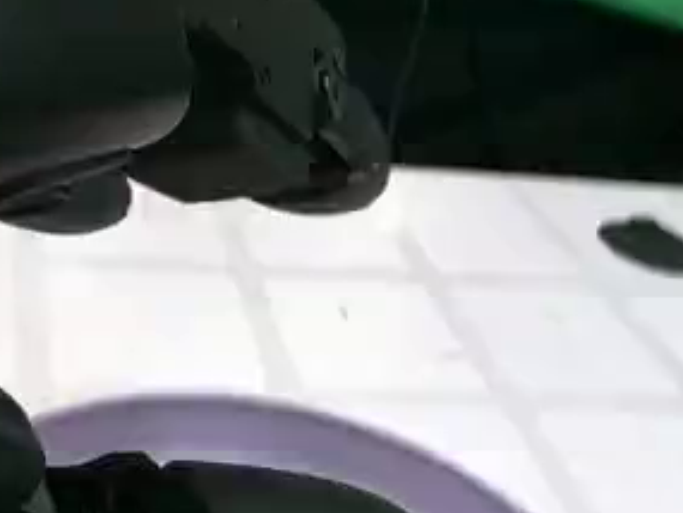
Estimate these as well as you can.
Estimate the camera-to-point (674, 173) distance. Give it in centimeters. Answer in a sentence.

The depth of point (674, 173) is 83.2 cm.

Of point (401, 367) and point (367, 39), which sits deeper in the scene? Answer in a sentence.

Between point (401, 367) and point (367, 39), the object deeper in the scene is point (367, 39).

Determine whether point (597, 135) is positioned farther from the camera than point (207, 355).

yes

